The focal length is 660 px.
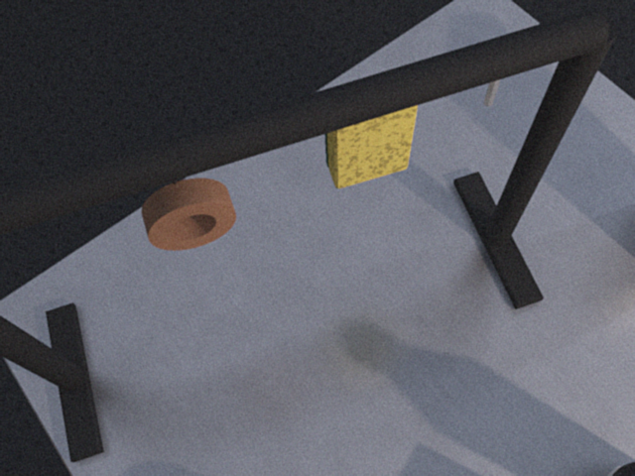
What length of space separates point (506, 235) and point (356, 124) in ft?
1.026

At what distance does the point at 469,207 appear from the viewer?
28.67 inches

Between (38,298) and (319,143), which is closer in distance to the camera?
(38,298)

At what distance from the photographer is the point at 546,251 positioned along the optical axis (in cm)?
71.5

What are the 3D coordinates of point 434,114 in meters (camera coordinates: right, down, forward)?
(0.139, -0.148, 0.794)

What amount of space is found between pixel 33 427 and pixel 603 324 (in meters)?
1.205

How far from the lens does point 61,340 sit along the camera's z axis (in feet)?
2.249

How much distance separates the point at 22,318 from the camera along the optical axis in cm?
71.0

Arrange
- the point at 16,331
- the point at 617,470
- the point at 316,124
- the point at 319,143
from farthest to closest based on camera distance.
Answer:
the point at 319,143 > the point at 617,470 > the point at 16,331 > the point at 316,124

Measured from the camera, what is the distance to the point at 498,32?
84.2 centimetres

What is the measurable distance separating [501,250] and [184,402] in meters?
0.364

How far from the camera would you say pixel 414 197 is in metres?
0.749

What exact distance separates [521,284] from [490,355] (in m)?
0.082

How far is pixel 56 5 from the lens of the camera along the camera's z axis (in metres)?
1.917

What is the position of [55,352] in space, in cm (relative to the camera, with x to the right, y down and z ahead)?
(-24.0, 10.5, 60.8)

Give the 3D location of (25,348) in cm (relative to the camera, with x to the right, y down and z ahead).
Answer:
(-24.2, 9.1, 54.9)

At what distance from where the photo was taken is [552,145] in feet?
1.729

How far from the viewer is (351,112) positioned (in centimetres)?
39.9

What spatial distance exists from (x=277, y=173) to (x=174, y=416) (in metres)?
0.293

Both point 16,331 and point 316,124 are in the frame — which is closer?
point 316,124

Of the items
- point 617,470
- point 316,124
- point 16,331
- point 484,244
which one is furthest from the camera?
point 484,244

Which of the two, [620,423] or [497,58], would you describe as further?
[620,423]

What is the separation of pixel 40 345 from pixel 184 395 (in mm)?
155
